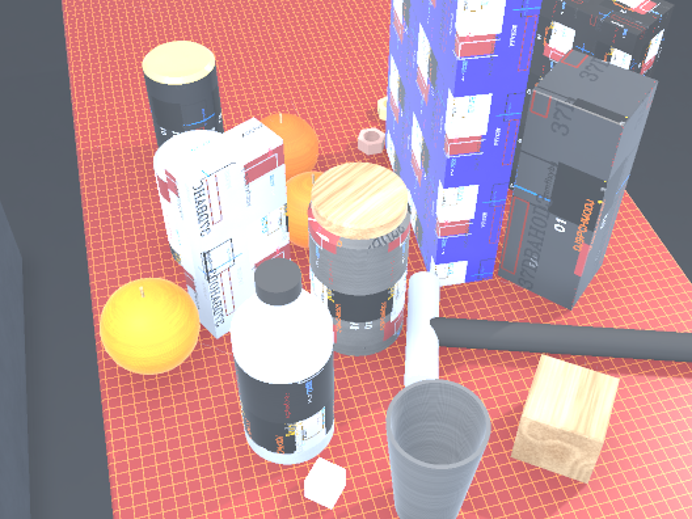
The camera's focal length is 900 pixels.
Could you estimate how far the cup located at x=437, y=438 is from the camera (cm)? Return JSON.
Answer:
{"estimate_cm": 63.8}
Which is the far one, the point at x=421, y=237 or the cube located at x=565, y=418? Return JSON.
Answer:
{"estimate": "point at x=421, y=237"}
What is the depth value of the box located at x=228, y=216 (cm)? Return JSON.
Answer:
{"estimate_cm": 67.9}
From the camera's point of view, is the point at x=556, y=209 or the point at x=167, y=247 farther away? Return JSON.
Answer:
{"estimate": "point at x=167, y=247"}
